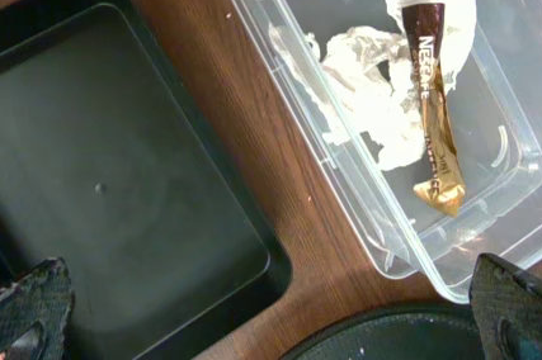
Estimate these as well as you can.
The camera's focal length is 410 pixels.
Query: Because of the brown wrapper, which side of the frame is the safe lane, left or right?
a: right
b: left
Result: b
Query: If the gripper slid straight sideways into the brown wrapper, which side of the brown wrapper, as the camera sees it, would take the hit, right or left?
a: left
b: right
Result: a
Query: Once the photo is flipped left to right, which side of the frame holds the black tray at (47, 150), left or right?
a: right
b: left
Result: a
